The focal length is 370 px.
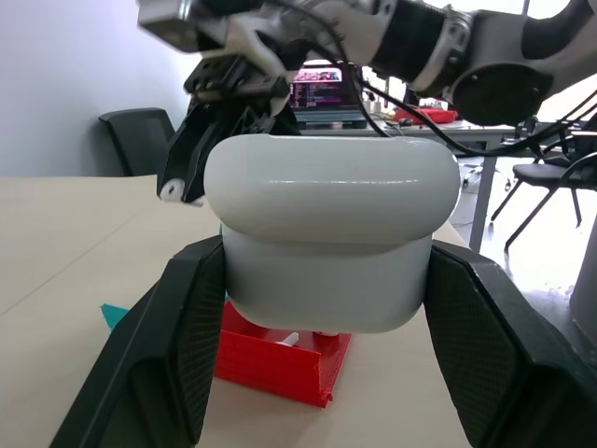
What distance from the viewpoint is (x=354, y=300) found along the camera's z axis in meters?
0.088

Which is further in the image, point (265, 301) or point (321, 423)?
point (321, 423)

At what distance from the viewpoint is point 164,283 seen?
0.234 ft

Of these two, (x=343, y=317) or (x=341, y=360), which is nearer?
(x=343, y=317)

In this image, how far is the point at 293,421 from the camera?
199 mm

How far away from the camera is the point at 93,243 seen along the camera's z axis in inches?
17.33

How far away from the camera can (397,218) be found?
77 mm

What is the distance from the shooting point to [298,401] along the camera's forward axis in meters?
0.211

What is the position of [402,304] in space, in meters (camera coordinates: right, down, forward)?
(0.025, 0.019, 0.088)

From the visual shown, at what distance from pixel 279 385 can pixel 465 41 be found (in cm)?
27.6

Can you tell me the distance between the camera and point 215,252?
8.6 cm

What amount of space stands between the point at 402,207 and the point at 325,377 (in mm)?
176

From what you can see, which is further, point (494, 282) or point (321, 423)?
point (321, 423)

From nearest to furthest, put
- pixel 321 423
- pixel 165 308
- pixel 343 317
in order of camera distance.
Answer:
pixel 165 308 < pixel 343 317 < pixel 321 423

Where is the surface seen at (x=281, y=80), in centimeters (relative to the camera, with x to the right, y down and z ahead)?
(-1.0, -8.9, 22.5)

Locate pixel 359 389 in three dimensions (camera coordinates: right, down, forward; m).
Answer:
(0.037, 0.098, 0.219)

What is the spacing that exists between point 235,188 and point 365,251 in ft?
0.106

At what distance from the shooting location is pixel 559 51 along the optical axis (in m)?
0.255

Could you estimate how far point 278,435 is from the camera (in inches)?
7.50

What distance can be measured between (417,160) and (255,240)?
4.0 cm

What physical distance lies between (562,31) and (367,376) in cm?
26.8

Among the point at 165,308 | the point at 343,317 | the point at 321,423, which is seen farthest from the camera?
the point at 321,423

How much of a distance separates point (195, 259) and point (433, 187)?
52 mm
